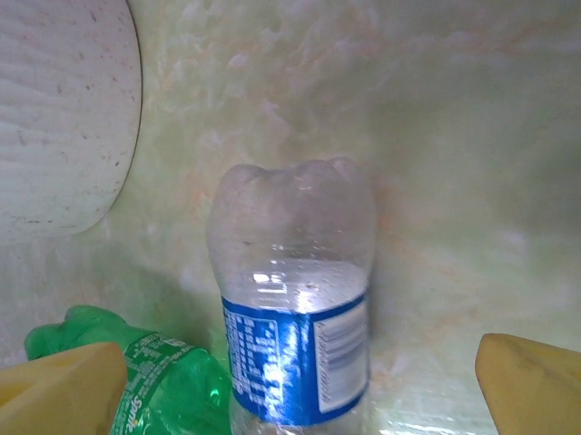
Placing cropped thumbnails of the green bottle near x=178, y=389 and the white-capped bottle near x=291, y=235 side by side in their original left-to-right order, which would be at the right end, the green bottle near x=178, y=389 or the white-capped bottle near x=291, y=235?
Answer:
The white-capped bottle.
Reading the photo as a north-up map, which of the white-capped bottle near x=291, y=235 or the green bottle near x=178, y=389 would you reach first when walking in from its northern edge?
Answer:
The white-capped bottle.
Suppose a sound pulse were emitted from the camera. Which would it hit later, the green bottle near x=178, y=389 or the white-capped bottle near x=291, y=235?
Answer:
The green bottle.
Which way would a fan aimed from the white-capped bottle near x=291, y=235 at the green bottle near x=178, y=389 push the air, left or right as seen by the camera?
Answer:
Left.
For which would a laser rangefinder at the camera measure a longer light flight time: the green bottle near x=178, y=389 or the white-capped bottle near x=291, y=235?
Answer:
The green bottle.
